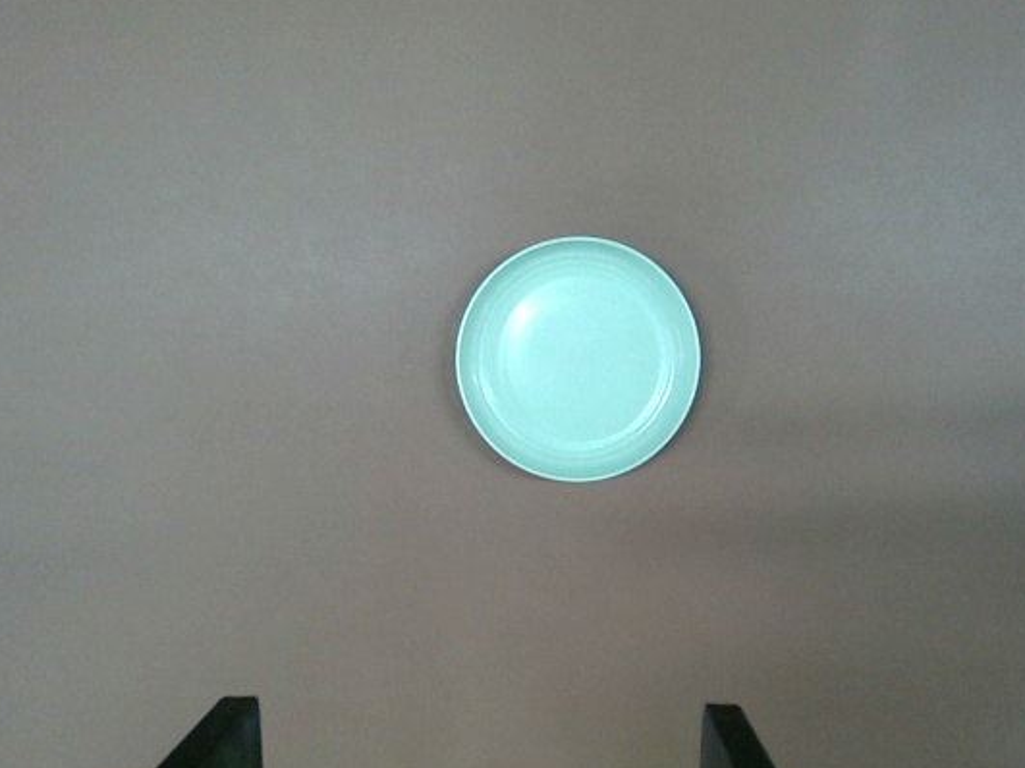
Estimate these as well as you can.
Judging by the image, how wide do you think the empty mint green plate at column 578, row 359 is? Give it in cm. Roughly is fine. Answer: 20 cm
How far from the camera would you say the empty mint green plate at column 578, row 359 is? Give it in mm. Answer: 632 mm
